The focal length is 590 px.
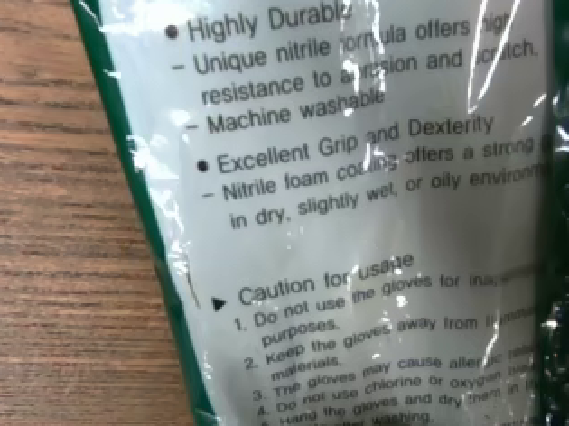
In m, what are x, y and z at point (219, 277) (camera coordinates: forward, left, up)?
(0.084, 0.009, -0.009)

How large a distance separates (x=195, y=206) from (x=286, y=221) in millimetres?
12

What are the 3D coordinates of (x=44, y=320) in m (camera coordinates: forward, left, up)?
(0.091, 0.035, -0.016)

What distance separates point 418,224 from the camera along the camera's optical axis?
8.1 centimetres

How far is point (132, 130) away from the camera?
0.080 metres

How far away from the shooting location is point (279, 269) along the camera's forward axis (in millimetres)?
83

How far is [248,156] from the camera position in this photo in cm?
8.0

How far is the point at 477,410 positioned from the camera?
0.290 feet

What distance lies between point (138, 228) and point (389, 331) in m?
0.039

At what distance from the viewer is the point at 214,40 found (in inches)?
2.97

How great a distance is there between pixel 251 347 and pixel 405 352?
0.023 meters

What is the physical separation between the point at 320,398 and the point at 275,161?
3.7 cm

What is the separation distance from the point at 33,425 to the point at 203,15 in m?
0.068

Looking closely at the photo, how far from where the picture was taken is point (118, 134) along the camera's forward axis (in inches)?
3.18

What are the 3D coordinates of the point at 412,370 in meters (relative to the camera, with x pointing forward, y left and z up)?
(0.086, -0.020, -0.024)

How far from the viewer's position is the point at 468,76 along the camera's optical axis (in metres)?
0.075

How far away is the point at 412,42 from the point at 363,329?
4.0 cm

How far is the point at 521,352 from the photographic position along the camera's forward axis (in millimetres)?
86
